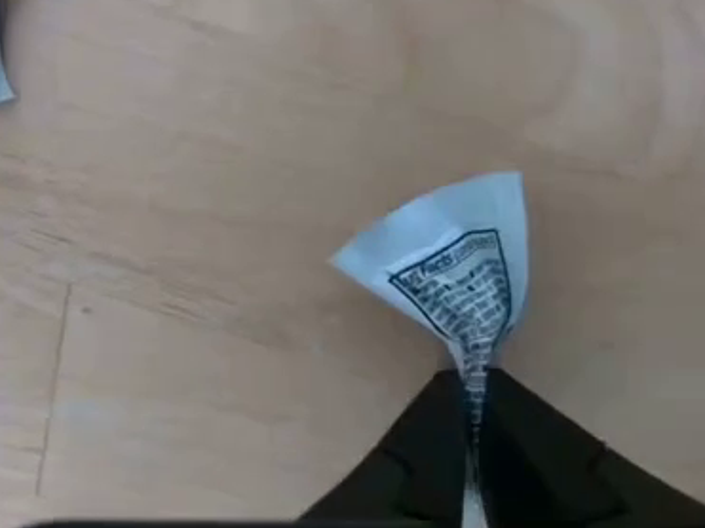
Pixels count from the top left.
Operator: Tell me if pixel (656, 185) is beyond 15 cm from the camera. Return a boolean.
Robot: false
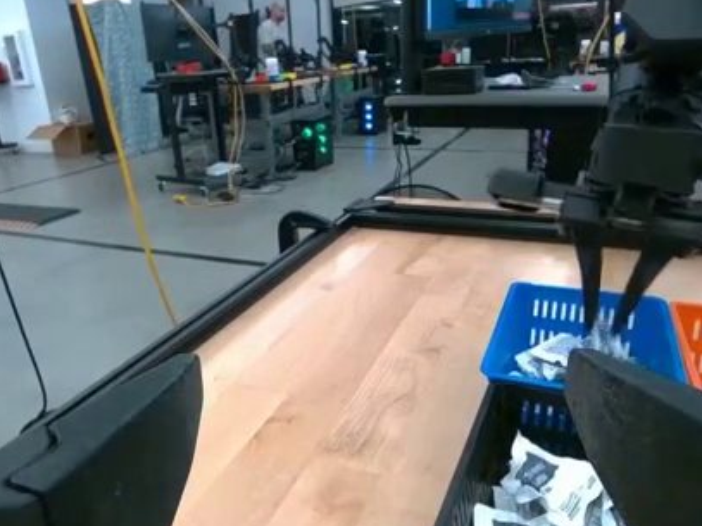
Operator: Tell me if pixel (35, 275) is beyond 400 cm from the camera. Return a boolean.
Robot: false
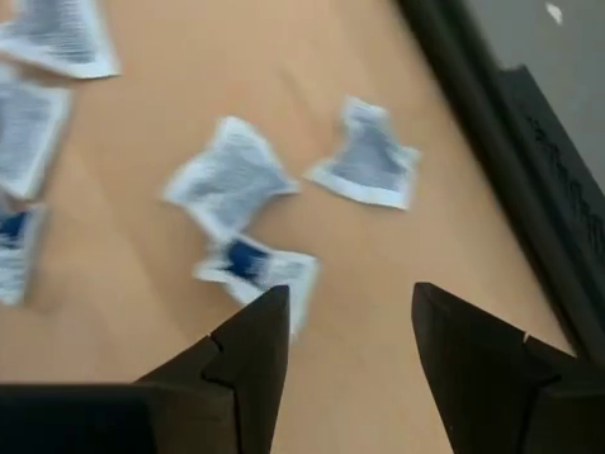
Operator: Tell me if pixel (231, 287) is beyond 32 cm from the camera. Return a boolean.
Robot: false
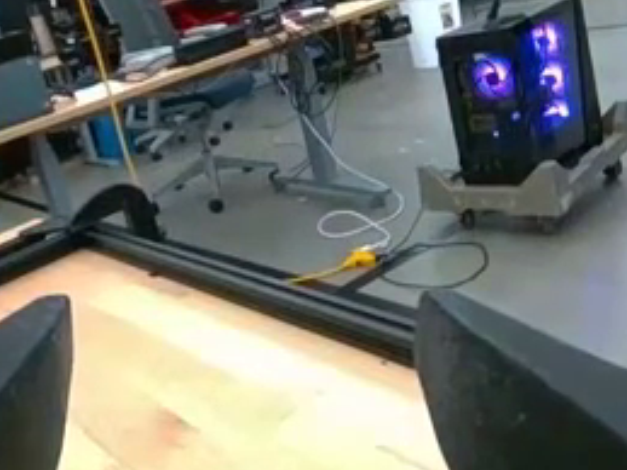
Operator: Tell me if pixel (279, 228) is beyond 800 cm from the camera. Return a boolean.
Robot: false
